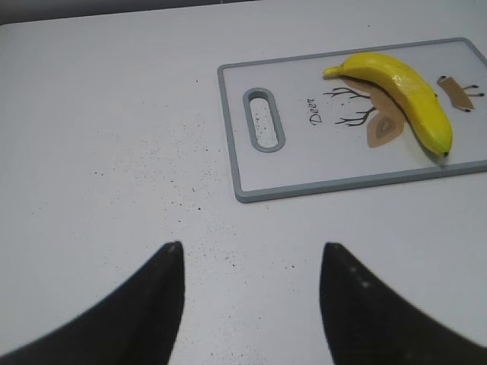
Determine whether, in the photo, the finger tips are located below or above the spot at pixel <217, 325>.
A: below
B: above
B

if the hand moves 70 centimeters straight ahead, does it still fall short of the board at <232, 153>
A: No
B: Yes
A

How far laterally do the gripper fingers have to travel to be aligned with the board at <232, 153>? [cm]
left 2.0 centimeters

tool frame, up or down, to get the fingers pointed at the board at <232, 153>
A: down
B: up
A

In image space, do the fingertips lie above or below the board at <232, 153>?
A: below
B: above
A

